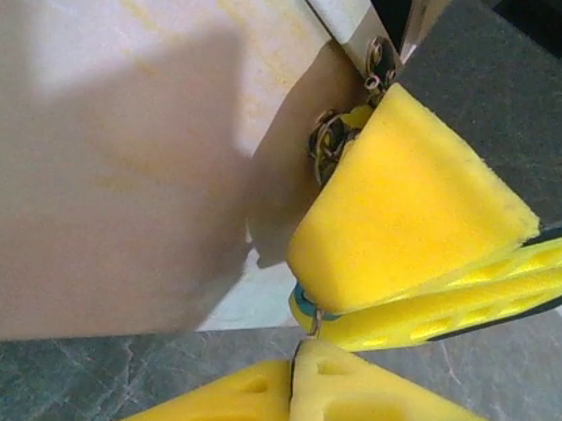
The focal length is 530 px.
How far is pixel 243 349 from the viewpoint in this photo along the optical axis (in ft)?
0.93

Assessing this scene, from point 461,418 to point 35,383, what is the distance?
0.18 metres

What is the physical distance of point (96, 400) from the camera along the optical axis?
215mm

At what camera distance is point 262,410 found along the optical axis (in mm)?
72

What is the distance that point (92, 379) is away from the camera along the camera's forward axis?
0.721 feet

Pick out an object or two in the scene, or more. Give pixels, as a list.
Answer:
- metal hasp [336,134]
- pink tin [61,118]
- thin silvery key [317,324]

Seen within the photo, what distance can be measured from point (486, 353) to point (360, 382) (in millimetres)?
435

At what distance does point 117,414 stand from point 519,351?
423 millimetres

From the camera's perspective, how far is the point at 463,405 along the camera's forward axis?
1.275 ft

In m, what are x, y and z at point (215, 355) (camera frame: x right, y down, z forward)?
(-0.032, 0.072, 0.270)

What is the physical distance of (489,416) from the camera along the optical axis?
0.40 m

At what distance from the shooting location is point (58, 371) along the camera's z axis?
0.697 ft

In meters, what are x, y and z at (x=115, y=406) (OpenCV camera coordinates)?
(-0.066, 0.078, 0.218)

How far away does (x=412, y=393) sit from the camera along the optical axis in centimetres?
7.5
